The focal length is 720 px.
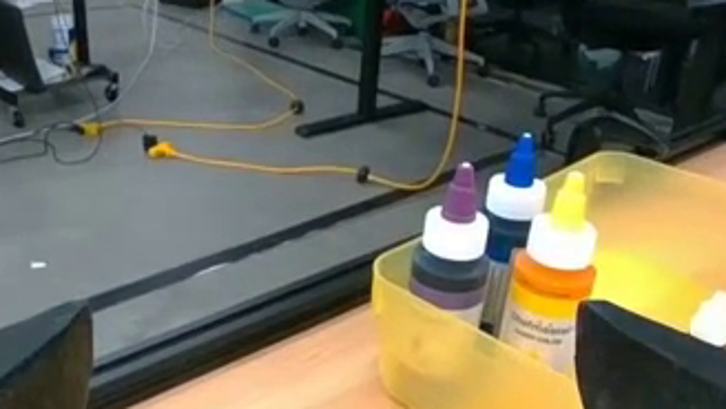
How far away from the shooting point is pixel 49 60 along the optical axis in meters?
2.96

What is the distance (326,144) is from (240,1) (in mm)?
1975

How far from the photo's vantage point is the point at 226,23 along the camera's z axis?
446.5 cm

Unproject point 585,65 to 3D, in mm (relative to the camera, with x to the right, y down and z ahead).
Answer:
(1050, -669, 3605)

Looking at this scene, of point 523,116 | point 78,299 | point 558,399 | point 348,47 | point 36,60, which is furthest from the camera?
point 348,47

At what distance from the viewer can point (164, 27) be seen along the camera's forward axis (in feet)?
14.29

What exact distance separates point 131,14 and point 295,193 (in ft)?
8.95

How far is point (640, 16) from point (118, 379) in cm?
195.2

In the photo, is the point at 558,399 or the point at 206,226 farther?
the point at 206,226

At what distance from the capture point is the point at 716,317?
373 millimetres

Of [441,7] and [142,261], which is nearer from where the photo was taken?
[142,261]

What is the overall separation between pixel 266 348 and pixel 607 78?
3.47 metres

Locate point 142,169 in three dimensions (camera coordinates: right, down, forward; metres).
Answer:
(-0.819, -0.132, 2.579)

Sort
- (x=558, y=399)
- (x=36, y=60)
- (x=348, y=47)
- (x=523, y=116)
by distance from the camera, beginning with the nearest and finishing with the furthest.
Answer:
(x=558, y=399) → (x=36, y=60) → (x=523, y=116) → (x=348, y=47)

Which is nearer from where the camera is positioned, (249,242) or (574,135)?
(249,242)

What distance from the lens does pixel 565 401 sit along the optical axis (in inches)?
11.11

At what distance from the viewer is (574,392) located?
10.94 inches

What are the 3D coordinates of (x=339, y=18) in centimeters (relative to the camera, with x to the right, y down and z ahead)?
(-14.2, -102.8, 399.3)

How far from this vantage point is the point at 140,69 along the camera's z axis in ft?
11.66

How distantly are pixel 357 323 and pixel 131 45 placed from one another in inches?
153.39

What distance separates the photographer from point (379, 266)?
33.5cm

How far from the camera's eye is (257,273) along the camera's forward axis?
1.99 m

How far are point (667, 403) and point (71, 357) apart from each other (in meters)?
0.07
